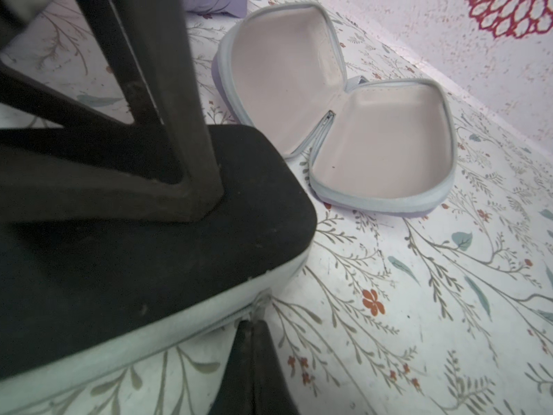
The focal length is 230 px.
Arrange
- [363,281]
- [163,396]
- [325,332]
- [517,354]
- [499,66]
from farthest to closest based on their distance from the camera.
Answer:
1. [499,66]
2. [517,354]
3. [363,281]
4. [325,332]
5. [163,396]

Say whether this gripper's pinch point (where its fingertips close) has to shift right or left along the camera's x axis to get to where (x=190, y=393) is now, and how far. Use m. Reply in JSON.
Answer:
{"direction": "left", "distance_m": 0.023}

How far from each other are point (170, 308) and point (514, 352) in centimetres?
21.5

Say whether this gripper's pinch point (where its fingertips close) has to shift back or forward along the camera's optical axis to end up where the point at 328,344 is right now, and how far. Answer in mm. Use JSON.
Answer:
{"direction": "forward", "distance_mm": 22}

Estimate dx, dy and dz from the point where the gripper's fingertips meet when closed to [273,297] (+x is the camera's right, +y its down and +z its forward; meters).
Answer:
(0.008, -0.007, 0.022)

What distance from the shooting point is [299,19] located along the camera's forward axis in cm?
19.8

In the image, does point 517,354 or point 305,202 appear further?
point 517,354

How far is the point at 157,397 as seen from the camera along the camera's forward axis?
8.0cm

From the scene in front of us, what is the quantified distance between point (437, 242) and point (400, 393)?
0.114 meters

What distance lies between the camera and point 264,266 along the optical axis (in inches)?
3.36

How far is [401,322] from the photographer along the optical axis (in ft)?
0.465

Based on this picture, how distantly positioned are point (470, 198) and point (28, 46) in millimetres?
387

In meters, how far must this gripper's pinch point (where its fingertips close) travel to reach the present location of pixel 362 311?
0.069

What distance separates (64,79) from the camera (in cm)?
13.1

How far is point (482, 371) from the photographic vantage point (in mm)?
147

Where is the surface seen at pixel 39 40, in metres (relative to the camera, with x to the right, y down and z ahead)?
(-0.160, -0.105, 0.139)

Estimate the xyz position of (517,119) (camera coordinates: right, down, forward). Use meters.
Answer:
(0.432, -0.148, 0.463)

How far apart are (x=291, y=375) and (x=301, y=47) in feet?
0.774

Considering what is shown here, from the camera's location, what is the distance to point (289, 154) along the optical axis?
6.69 inches

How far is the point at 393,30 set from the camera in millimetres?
469

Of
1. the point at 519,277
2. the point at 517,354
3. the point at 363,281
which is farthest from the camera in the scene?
the point at 519,277

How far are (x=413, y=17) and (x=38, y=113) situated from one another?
57.9 cm

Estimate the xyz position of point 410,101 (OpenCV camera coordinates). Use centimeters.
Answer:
(13.3, -9.9, 24.6)

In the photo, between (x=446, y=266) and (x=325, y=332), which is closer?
(x=325, y=332)

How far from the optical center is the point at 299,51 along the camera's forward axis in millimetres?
214

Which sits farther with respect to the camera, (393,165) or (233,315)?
(393,165)

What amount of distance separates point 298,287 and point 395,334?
0.197 ft
